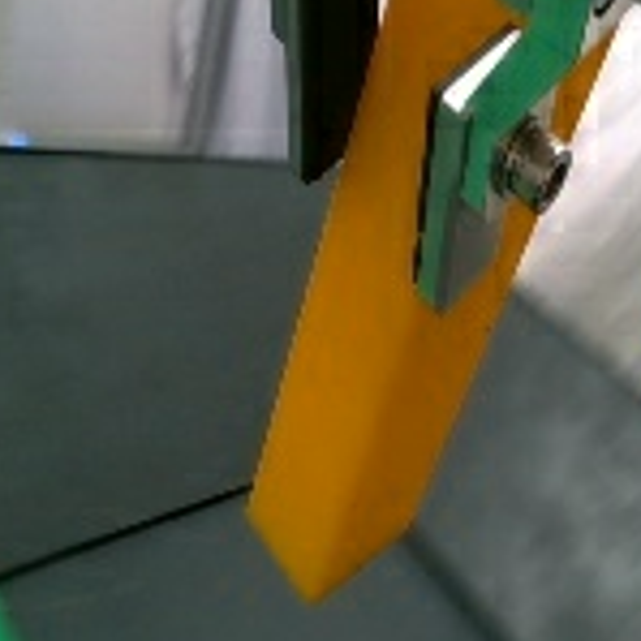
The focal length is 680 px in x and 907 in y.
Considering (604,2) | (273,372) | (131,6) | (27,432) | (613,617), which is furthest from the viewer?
(131,6)

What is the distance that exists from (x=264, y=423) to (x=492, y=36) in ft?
1.593

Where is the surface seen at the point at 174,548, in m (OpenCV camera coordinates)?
(-0.108, 0.127, 0.499)

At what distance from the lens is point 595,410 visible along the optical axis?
0.581 m

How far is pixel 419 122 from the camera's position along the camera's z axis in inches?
5.50

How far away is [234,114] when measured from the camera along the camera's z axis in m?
1.090

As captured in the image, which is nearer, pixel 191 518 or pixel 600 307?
pixel 191 518

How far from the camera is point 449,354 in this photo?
0.170 meters

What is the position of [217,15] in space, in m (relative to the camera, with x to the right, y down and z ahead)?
(-0.157, -0.349, 1.039)

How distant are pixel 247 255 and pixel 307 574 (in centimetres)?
41.8

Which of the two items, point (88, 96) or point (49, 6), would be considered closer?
point (49, 6)

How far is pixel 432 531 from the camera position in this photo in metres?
0.582

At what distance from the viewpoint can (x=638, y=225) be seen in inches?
25.81

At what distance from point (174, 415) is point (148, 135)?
2.304 ft

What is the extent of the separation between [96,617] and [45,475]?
0.079m

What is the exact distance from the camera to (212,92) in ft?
3.547

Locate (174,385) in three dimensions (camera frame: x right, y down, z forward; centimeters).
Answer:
(-11.3, 3.8, 52.7)

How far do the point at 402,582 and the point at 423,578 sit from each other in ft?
0.078

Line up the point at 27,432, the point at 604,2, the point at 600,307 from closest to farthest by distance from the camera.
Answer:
1. the point at 604,2
2. the point at 27,432
3. the point at 600,307

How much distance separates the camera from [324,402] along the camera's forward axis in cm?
17.2

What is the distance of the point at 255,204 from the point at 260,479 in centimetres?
42.1

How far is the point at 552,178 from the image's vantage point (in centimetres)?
10.8
